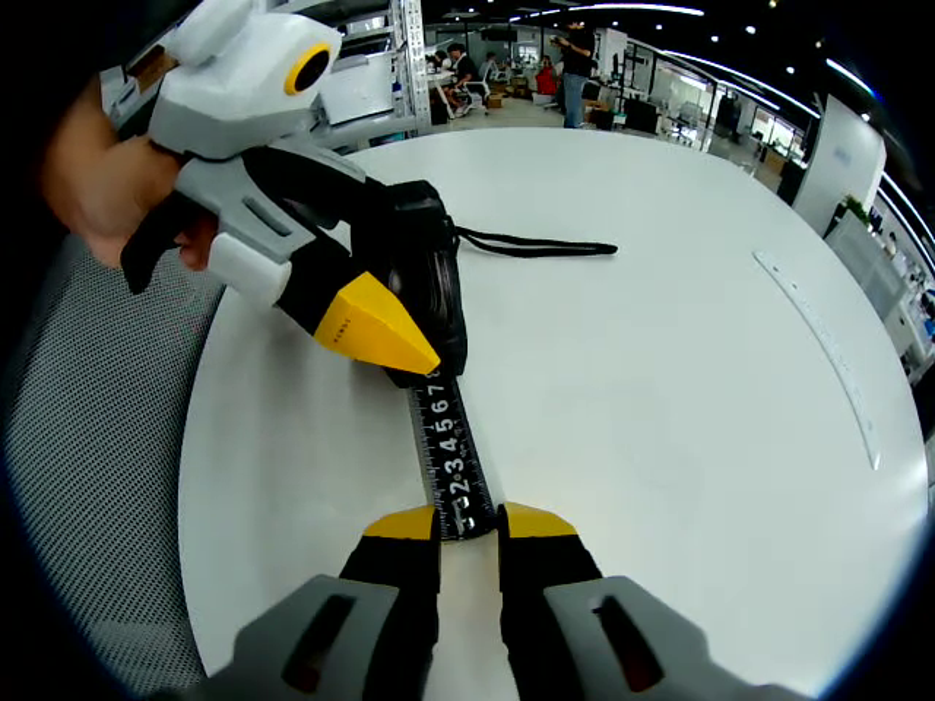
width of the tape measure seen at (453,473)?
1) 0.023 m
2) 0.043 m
1)
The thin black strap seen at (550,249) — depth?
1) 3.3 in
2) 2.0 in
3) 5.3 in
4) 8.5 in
4)
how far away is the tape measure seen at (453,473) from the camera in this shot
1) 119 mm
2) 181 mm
1)
